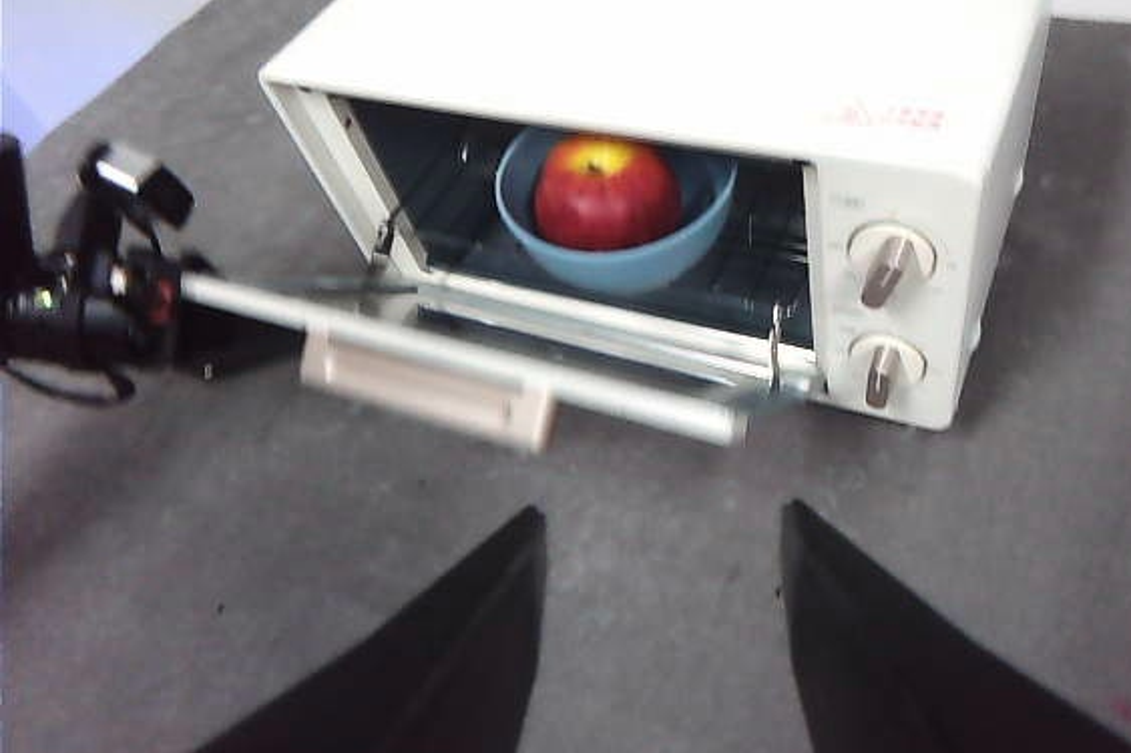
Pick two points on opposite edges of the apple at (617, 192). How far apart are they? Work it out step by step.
Actual size ≈ 7.5 cm
Edges: (535, 192), (680, 192)
Apparent size = 680 - 535 = 145 px
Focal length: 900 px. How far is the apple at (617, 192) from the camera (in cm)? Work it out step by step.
Distance from the camera = focal length · actual size / apparent size = 900 · 7.5 / 145 = 46.6 cm
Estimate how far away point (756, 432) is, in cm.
51.6
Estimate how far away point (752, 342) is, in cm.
48.2
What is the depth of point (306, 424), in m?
0.569
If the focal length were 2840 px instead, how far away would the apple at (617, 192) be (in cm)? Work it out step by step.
Distance from the camera = focal length · actual size / apparent size = 2840 · 7.5 / 145 = 146.9 cm
